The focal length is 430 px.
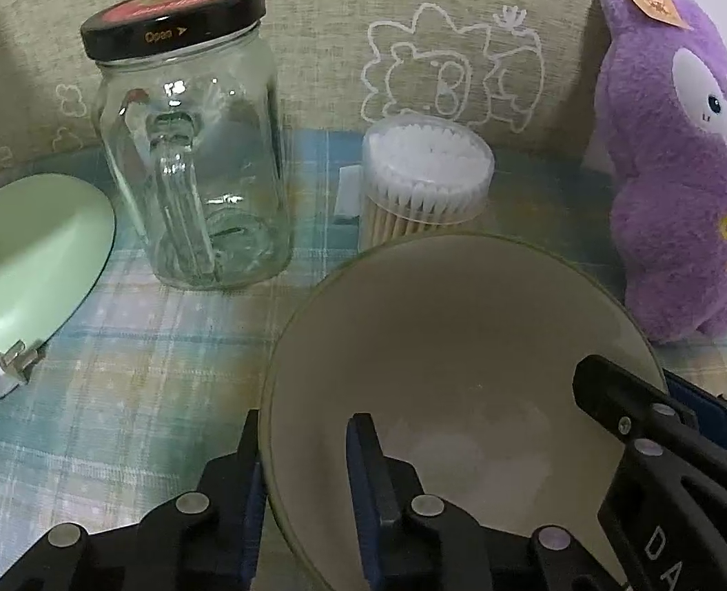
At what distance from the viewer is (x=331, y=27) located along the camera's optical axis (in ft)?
0.73

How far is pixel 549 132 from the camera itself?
11.04 inches

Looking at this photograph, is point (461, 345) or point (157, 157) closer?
point (157, 157)

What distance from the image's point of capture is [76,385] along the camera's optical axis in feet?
0.55

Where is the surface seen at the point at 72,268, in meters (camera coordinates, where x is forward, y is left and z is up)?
(0.195, 0.160, 0.017)

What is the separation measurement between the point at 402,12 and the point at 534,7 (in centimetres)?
8.6

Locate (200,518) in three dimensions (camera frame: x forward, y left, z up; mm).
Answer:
(67, 29, -42)

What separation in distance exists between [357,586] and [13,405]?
7.43 inches

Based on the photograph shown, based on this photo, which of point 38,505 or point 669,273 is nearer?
point 38,505

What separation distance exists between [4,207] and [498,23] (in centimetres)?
35.0

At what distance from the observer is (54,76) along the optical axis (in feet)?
0.71

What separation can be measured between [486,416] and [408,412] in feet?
0.10

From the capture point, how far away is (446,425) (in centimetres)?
15.3

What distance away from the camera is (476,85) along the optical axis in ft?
0.84

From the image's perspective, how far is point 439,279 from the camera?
0.470 feet

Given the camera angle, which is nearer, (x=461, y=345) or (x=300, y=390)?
(x=300, y=390)

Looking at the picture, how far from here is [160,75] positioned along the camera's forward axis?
0.12 meters

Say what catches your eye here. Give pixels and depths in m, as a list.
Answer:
- bowl [453,356]: 0.154 m
- swabs [426,191]: 0.159 m
